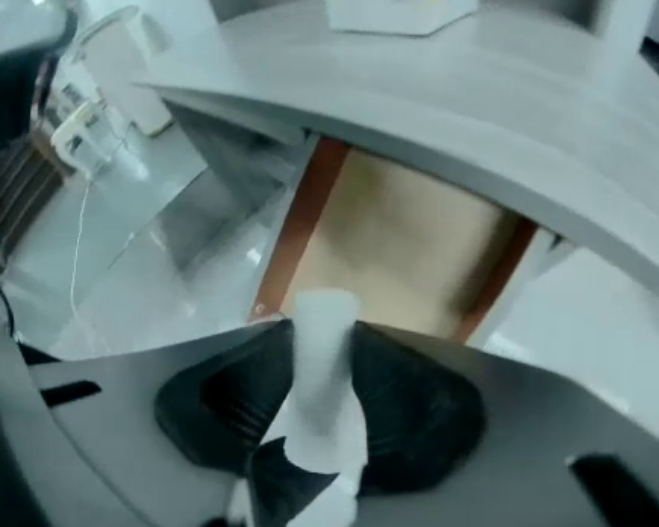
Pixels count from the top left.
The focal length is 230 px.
I need to know if the open drawer seen at 418,232 is closer than 10cm to the camera.
1) Yes
2) No
=> 2
Give the depth of pixel 490,132 relative to the camera.
1) 8.4cm
2) 13.1cm
3) 20.4cm
4) 5.4cm
=> 4
Which of the overhanging tabletop seen at 487,96 and pixel 221,140 is at the greater distance from the camera?
1) pixel 221,140
2) the overhanging tabletop seen at 487,96
=> 1
Which is farther out, pixel 461,46 or pixel 502,306?
1) pixel 502,306
2) pixel 461,46
=> 1
